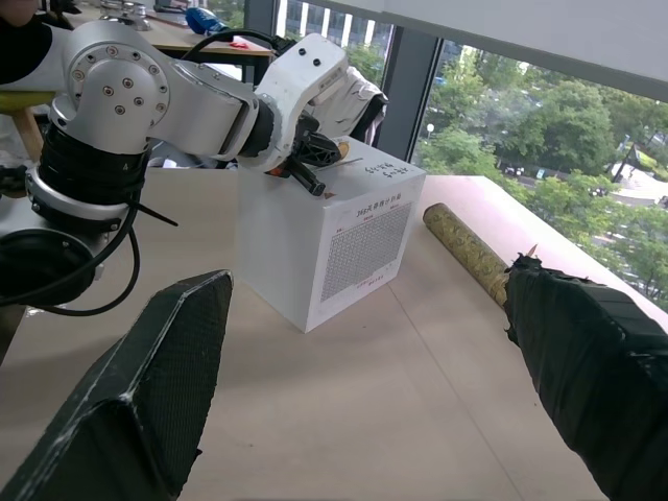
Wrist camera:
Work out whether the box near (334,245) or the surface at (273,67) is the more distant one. the box near (334,245)
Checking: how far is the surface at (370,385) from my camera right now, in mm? 374 mm
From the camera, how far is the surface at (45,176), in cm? 25.6 cm
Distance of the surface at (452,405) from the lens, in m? 0.369 m
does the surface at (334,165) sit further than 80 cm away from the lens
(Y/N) N
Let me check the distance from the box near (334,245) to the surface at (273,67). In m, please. 0.154 m
